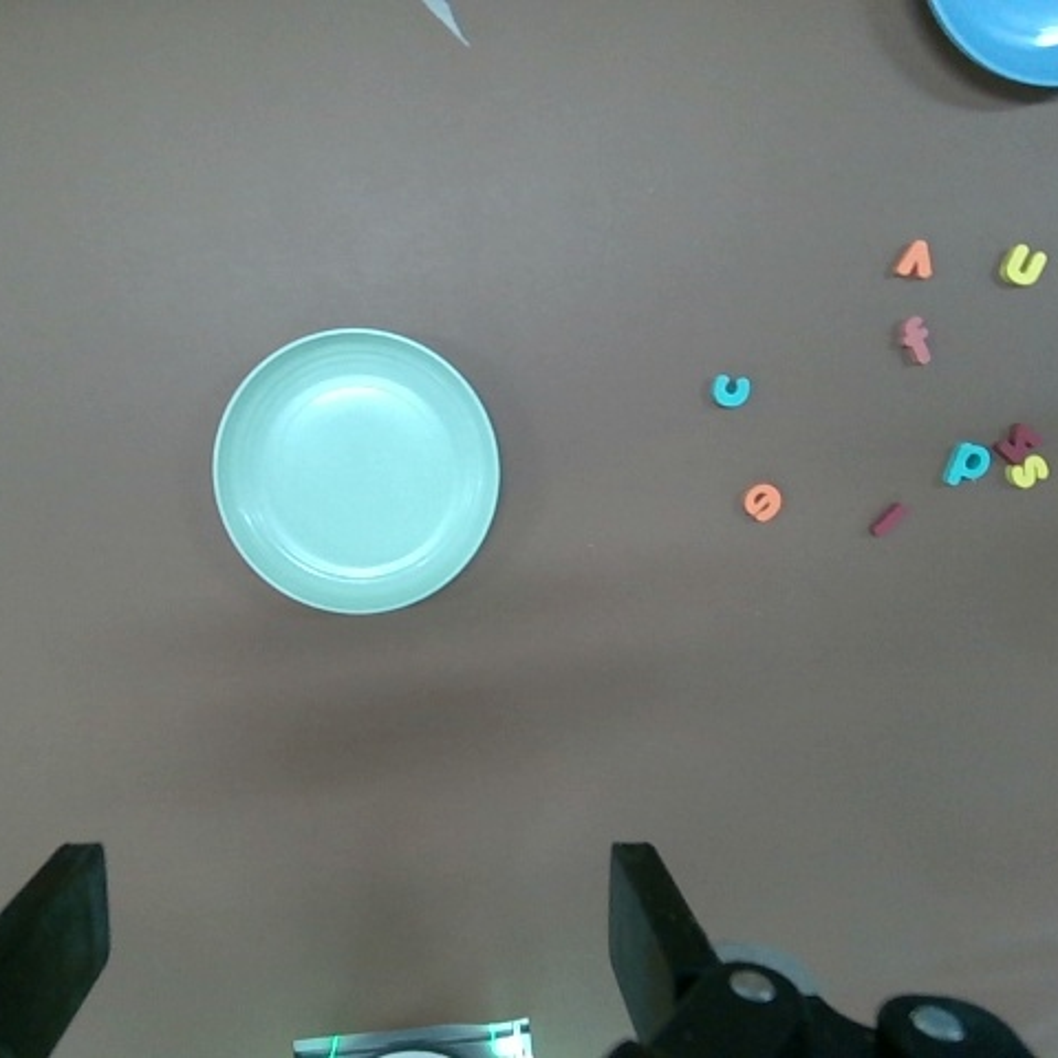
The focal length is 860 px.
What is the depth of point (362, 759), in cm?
65.2
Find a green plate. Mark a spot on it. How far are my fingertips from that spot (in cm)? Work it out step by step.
Where the fingertips would meet: pixel (361, 861), depth ≈ 16.4 cm
Green plate: pixel (355, 472), depth ≈ 60.6 cm
Forward = object depth - fingertip depth = 60.6 - 16.4 = 44.2 cm
Right of the fingertips ≈ -3.1 cm
Down from the fingertips ≈ -10.9 cm
Straight-line distance = √(forward² + right² + down²) = √(44.2² + (-3.1)² + (-10.9)²) = 45.6 cm
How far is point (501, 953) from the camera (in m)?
0.68
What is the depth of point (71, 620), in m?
0.63
